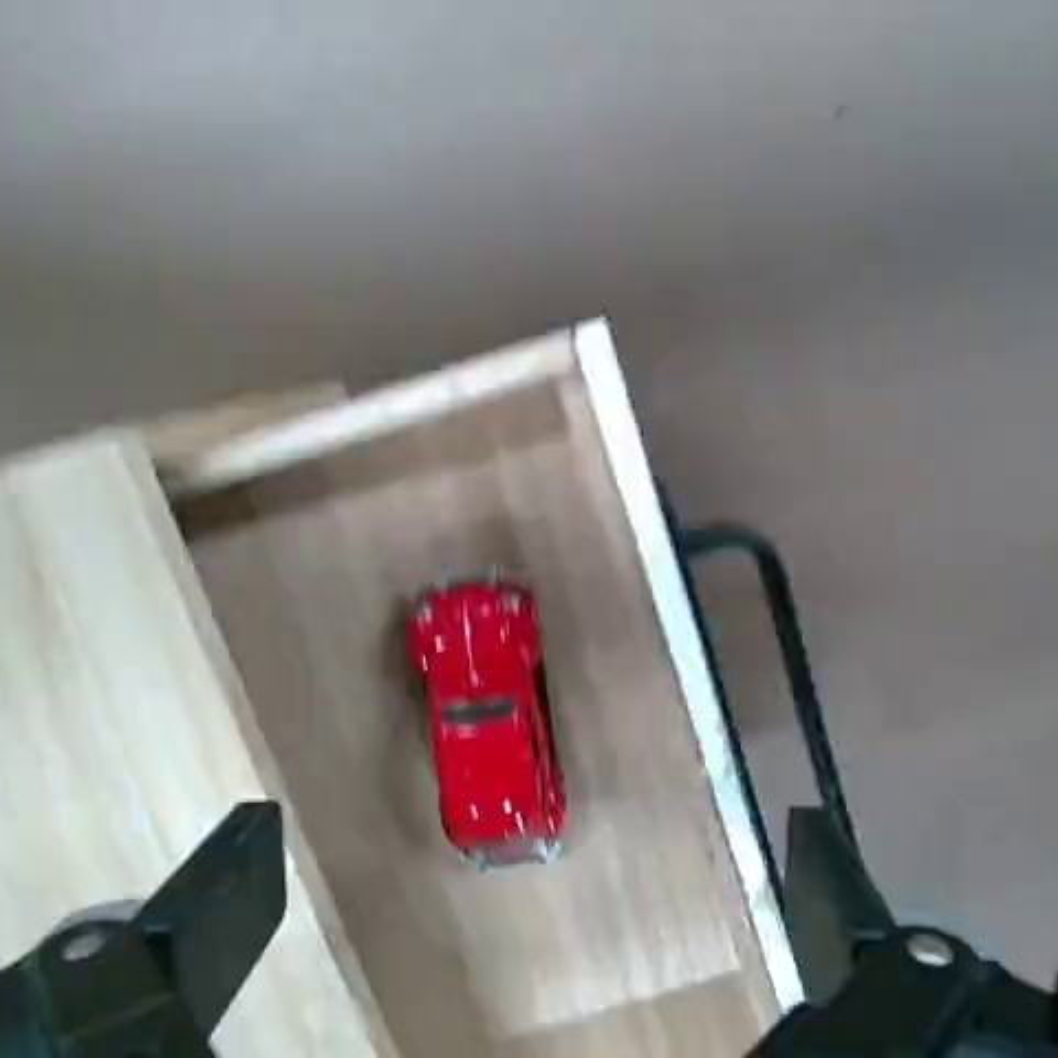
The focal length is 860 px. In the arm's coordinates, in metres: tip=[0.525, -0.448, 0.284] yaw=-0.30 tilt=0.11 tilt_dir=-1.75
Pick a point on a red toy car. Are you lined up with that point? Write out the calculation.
Red toy car: pixel (477, 651)
Spot straight below the gripper: (564, 577)
Gap right in the image ≈ -0.029 m
Gap up in the image ≈ -0.017 m
Image right, in the arm's axes = (cos(yaw), sin(yaw)) = (cos(-0.30), sin(-0.30)) = (0.955, -0.296)
Image up, in the arm's axes = (-sin(yaw), cos(yaw)) = (0.296, 0.955)
Move = gap right × image right + gap up × image up = -0.029 × (0.955, -0.296) + (-0.017) × (0.296, 0.955) = (-0.033, -0.008) m
Goal = tip + move = (0.525, -0.448) + (-0.033, -0.008) = (0.492, -0.456) m
Distance to move = √((-0.033)² + (-0.008)²) = 0.034 m
Lined up (within 0.02 m)? 0.034 ≥ 0.02, so no
